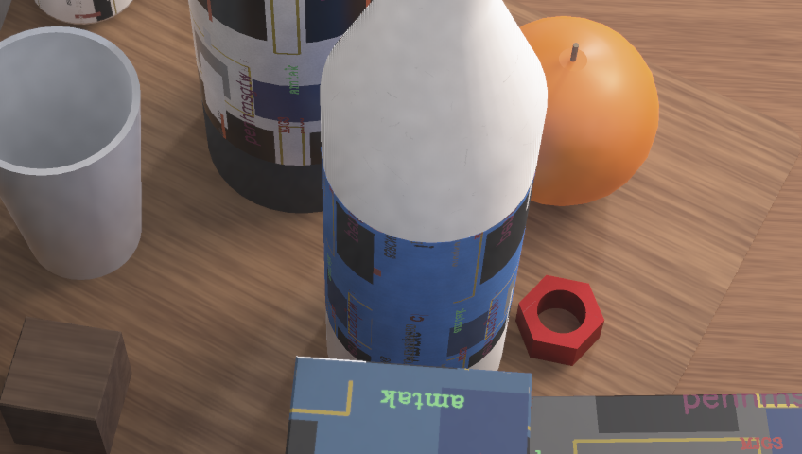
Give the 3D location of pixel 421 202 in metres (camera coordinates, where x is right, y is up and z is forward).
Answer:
(0.007, 0.008, 0.540)

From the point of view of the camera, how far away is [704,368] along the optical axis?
70.9cm

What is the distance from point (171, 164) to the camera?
0.752 meters

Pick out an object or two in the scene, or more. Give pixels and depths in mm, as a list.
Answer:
- cup (65, 125): 707 mm

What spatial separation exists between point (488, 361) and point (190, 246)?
14.9 centimetres

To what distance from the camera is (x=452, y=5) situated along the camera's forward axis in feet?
1.596

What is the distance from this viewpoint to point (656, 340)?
71.3 cm

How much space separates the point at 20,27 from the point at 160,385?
0.667 ft

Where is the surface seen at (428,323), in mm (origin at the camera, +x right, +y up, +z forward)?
(10, -36, 614)

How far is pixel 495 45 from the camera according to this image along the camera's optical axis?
1.672 feet

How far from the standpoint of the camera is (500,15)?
0.511 metres

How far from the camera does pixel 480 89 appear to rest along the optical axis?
513 mm

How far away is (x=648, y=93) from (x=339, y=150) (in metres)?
0.206

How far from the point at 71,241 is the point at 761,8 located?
35.7 centimetres

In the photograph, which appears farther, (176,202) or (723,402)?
(176,202)

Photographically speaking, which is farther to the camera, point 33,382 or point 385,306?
point 33,382

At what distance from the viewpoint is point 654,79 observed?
784 millimetres

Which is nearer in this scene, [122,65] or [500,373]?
[500,373]
